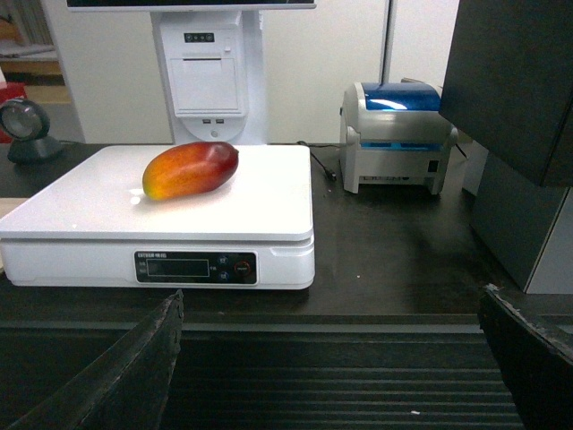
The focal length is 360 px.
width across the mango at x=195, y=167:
5.9 centimeters.
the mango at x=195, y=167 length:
11.2 centimeters.
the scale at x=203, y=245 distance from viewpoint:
38.0 centimeters.
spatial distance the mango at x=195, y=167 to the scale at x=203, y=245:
9.8 centimeters.
